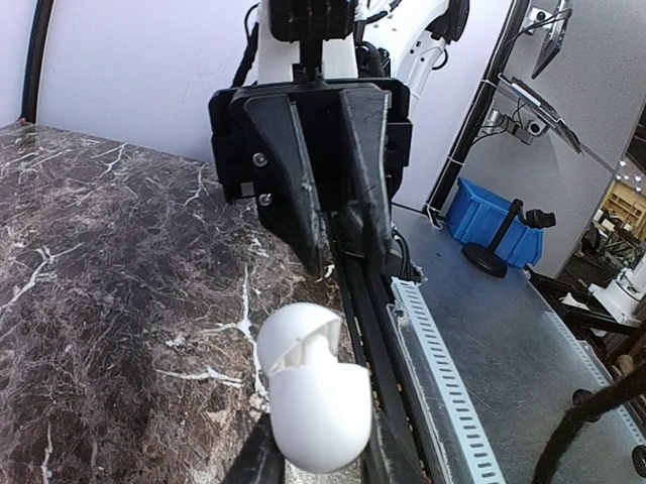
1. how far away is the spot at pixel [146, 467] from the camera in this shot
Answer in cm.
about 17.2cm
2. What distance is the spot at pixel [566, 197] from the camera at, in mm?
about 1031mm
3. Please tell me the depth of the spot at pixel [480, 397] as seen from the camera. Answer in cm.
about 32.4cm
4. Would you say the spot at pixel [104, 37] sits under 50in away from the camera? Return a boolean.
true
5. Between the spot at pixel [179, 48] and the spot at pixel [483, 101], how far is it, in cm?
about 66.8cm
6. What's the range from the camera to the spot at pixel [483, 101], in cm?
about 67.2cm
